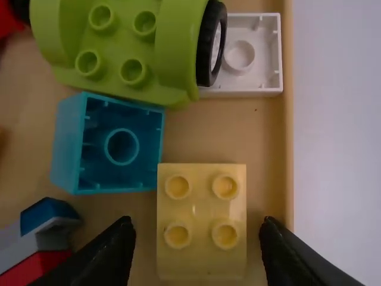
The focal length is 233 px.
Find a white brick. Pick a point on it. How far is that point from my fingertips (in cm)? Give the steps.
Where the fingertips would meet: at (196, 229), depth ~ 9.5 cm
White brick: at (262, 53), depth ~ 9.5 cm
Forward = object depth - fingertip depth = 9.5 - 9.5 = 0.0 cm
Right of the fingertips ~ 2.7 cm
Down from the fingertips ~ -7.2 cm
Total distance = sqrt(forward**2 + right**2 + down**2) = sqrt(0.0**2 + 2.7**2 + (-7.2)**2) = 7.7 cm
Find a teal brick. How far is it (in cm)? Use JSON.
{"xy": [121, 146], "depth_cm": 8.7}
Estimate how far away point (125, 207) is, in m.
0.101
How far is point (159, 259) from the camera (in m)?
0.082
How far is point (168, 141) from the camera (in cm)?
10.1
